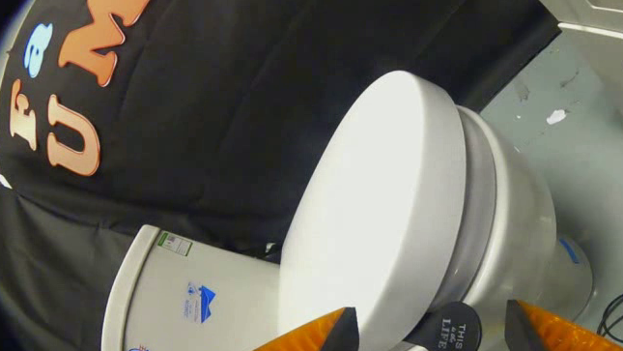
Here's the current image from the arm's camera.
Judging by eye, the surface at (x=609, y=310) is 292 millimetres from the camera.
Judging by eye, the surface at (x=572, y=153) is 522 millimetres from the camera.
Judging by eye, the surface at (x=204, y=286) is 551 millimetres from the camera.
Judging by eye, the surface at (x=191, y=102) is 983 millimetres from the camera.
Judging by eye, the surface at (x=265, y=100) is 987 millimetres from the camera.
